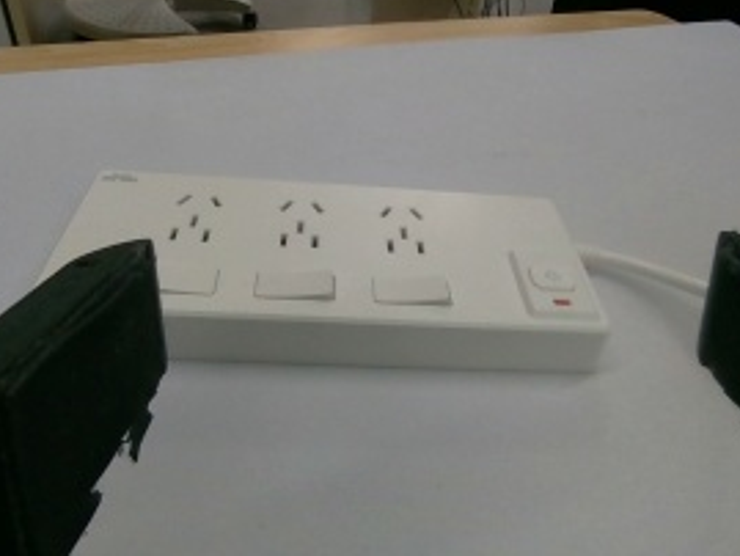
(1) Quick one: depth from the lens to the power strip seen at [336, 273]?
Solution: 0.234 m
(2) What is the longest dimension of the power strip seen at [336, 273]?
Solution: 0.212 m
